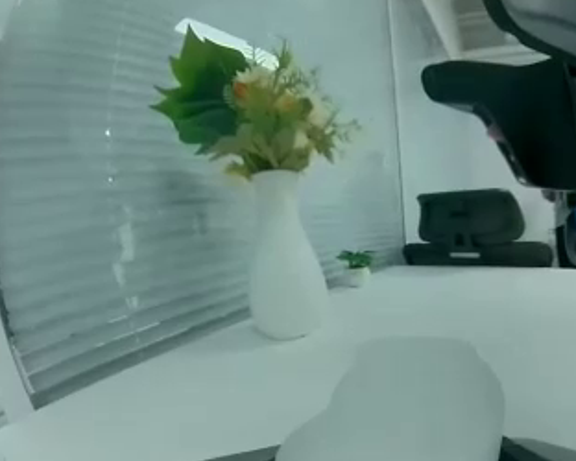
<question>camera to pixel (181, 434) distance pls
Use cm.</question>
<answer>17.1 centimetres</answer>
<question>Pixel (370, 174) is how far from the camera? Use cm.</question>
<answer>83.4 centimetres</answer>
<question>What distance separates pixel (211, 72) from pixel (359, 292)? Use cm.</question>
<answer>43.4 centimetres</answer>
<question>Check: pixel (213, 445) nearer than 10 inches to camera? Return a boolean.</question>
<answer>true</answer>
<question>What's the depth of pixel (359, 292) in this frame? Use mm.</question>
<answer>538 millimetres</answer>
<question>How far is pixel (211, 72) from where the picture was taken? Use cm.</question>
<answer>28.3 centimetres</answer>
